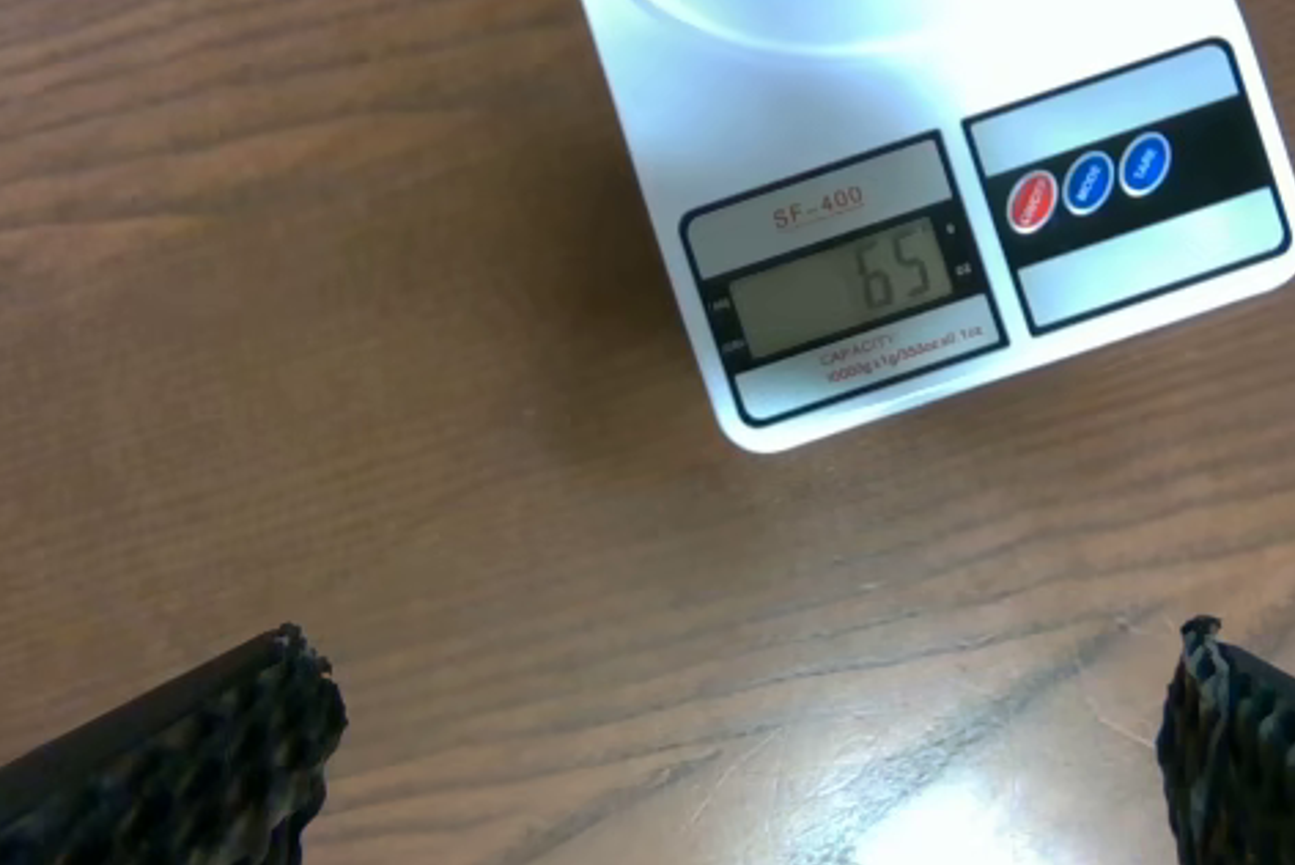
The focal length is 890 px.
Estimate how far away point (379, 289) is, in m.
0.24
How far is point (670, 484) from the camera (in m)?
0.23
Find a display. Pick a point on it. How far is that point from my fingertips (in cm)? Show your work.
Where the fingertips would meet: at (744, 700), depth ~ 9.5 cm
Display: at (876, 275), depth ~ 21.7 cm
Ahead = object depth - fingertip depth = 21.7 - 9.5 = 12.2 cm
Right of the fingertips ~ 3.1 cm
Down from the fingertips ~ -6.0 cm
Total distance = sqrt(ahead**2 + right**2 + down**2) = sqrt(12.2**2 + 3.1**2 + (-6.0)**2) = 13.9 cm
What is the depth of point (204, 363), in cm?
24.4
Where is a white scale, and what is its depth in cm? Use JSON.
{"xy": [950, 119], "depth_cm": 21.6}
